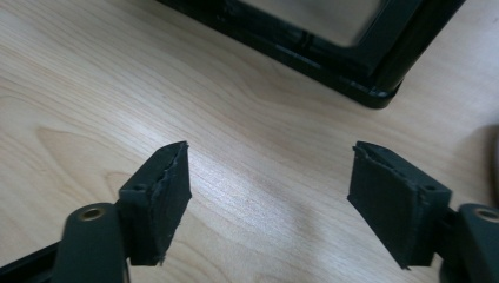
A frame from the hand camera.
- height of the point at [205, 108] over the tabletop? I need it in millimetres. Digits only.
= 0
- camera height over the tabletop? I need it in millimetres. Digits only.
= 139
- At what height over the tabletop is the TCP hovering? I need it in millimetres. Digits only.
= 37
